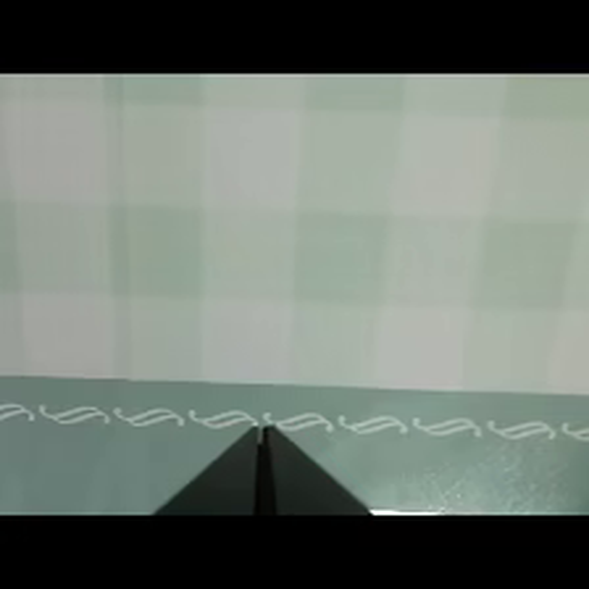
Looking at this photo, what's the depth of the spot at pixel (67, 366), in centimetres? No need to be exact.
29
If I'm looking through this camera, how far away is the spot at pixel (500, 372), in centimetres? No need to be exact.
30
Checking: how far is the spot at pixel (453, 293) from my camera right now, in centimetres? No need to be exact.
28
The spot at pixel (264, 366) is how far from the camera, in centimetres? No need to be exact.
30
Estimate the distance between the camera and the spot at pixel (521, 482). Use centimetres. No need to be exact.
32
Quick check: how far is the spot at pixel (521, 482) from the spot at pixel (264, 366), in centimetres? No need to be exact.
15
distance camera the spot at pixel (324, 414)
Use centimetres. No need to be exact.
30
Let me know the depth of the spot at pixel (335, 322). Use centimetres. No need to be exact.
29
